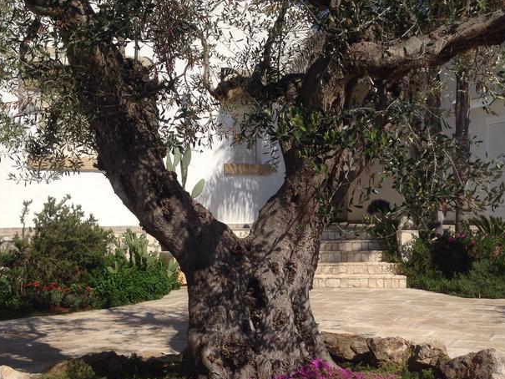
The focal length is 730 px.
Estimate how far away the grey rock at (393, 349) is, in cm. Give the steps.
Endpoints: (368, 345), (413, 345)
True span ≈ 39.4 cm
Apparent span = 413 - 368 = 45 px
Depth = focal length × true span / apparent span = 730 × 39.4 / 45 = 639.2 cm
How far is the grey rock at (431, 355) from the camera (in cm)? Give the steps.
Endpoints: (409, 358), (448, 357)
True span ≈ 32.9 cm
Apparent span = √((448 - 409)² + (358 - 357)²) = 39 px
Depth = focal length × true span / apparent span = 730 × 32.9 / 39 = 615.8 cm
